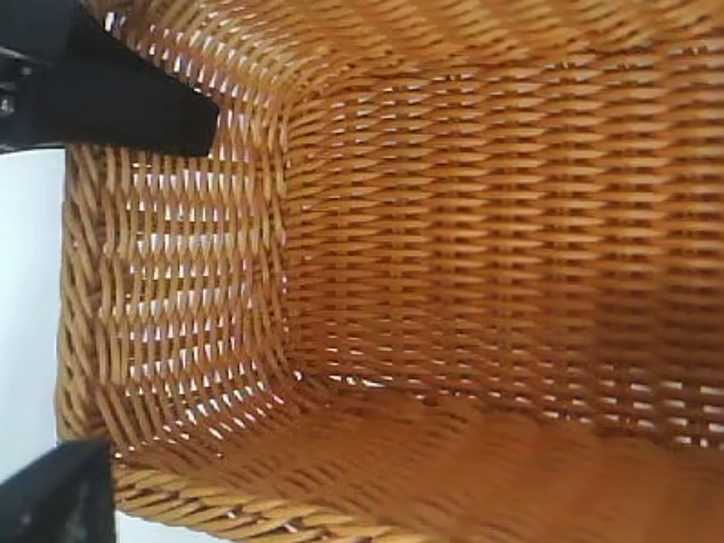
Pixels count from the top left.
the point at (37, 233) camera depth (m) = 0.537
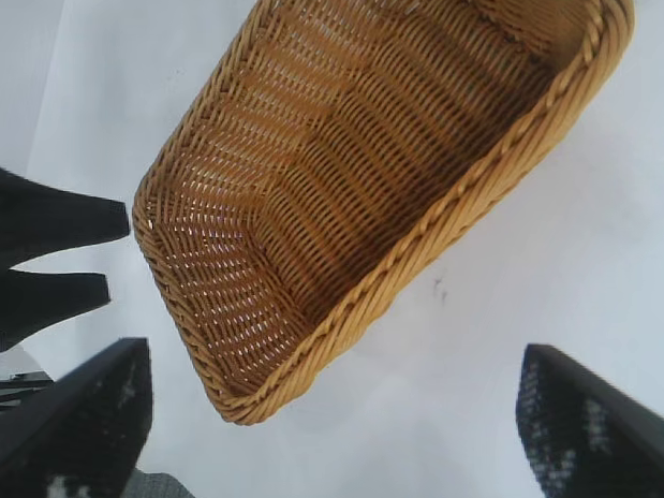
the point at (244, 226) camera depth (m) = 0.400
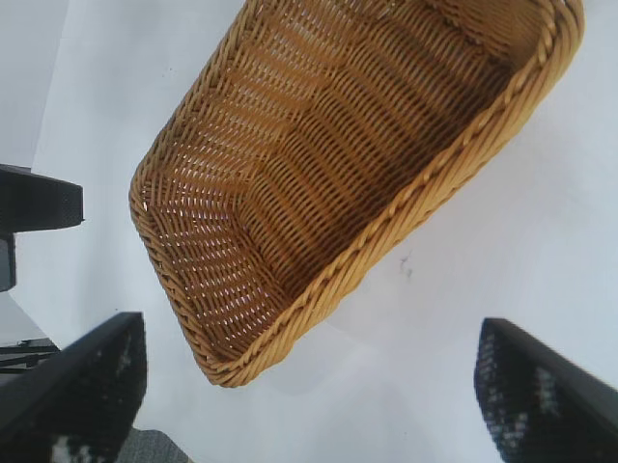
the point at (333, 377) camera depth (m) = 0.336
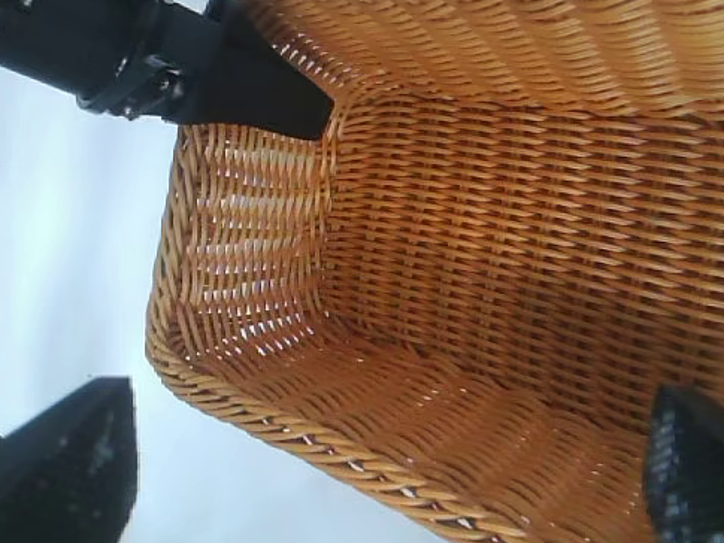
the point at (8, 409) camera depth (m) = 0.570
